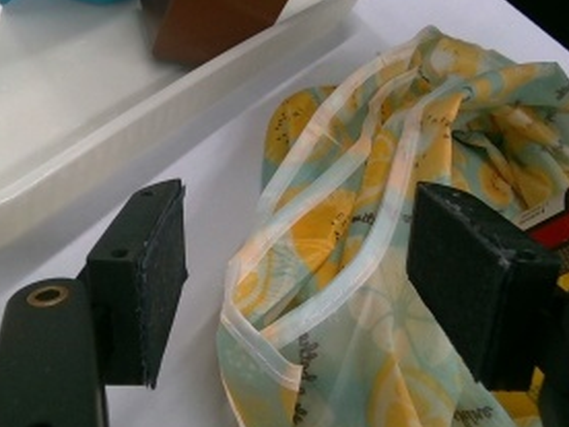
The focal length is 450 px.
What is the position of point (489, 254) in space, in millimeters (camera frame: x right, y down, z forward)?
(33, 7, 75)

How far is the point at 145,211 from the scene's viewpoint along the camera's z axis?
8.7 centimetres

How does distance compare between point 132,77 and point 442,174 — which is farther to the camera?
point 132,77

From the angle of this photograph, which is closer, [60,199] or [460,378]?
[460,378]

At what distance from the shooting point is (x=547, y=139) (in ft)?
0.941

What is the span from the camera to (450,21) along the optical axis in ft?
1.319

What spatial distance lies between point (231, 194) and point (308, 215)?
0.174ft

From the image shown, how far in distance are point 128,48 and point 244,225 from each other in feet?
0.352

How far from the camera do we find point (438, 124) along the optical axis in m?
0.163

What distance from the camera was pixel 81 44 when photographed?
0.202 meters

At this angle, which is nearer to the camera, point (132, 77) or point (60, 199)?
point (60, 199)

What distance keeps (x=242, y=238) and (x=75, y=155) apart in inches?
3.15

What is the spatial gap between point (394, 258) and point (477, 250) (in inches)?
2.66

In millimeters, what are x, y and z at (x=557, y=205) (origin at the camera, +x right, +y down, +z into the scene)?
(132, -4, 225)

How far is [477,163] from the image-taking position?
1.000 ft

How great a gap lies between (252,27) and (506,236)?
0.550 feet

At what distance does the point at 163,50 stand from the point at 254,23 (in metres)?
0.046

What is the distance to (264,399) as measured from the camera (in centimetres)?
12.4

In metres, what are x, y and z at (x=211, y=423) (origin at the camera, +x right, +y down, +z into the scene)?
(-0.025, 0.071, 0.150)

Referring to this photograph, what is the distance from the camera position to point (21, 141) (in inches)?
6.52

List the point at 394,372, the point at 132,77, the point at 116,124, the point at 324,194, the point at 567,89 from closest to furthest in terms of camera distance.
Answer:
1. the point at 394,372
2. the point at 116,124
3. the point at 324,194
4. the point at 132,77
5. the point at 567,89

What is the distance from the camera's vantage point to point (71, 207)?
0.164 metres

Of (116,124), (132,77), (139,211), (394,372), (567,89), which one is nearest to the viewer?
(139,211)
